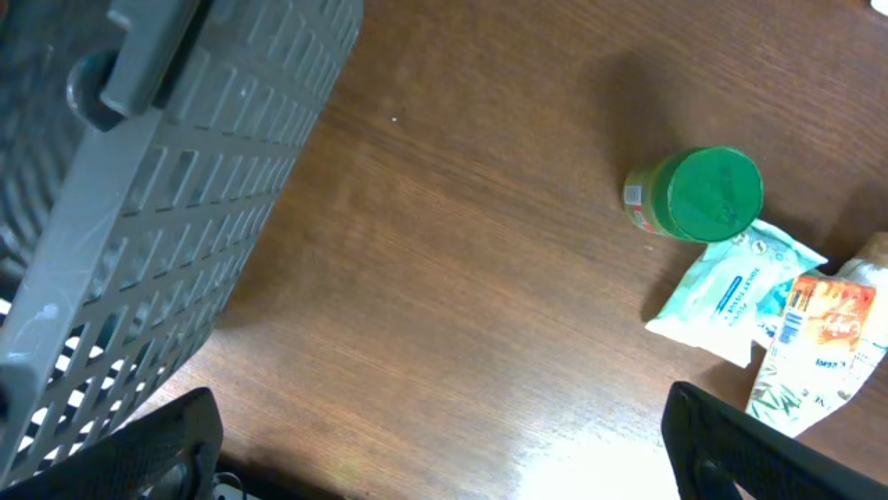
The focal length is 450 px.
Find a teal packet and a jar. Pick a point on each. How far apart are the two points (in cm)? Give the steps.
Teal packet: pixel (729, 289), depth ≈ 35.7 cm
Jar: pixel (711, 195), depth ≈ 30.2 cm
Difference across the image ≈ 8.3 cm
Depth difference = 35.7 - 30.2 = 5.5 cm
Total distance = sqrt(difference across the image^2 + depth difference^2) = sqrt(8.3^2 + 5.5^2) = 10.0 cm
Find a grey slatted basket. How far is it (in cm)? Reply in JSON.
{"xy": [139, 209], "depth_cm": 16.0}
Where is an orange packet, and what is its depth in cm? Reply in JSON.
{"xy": [833, 309], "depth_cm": 34.4}
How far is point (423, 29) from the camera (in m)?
0.37
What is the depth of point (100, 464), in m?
0.06
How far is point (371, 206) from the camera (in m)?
0.39
